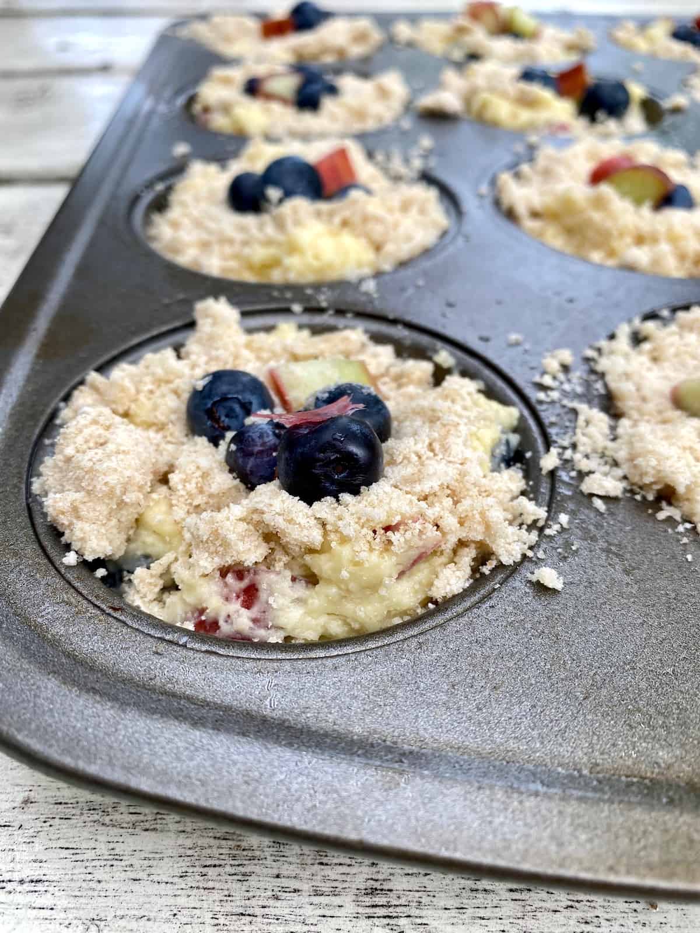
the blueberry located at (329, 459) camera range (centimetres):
15.7
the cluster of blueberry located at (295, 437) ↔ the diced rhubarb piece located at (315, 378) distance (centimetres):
2.6
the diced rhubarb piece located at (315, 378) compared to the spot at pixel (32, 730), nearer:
spot at pixel (32, 730)
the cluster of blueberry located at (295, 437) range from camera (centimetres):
16.0
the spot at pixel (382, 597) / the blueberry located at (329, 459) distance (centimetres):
1.9
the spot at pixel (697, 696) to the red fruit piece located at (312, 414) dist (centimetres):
6.1
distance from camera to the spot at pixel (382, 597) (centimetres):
15.9
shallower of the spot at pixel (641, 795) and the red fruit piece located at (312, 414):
spot at pixel (641, 795)
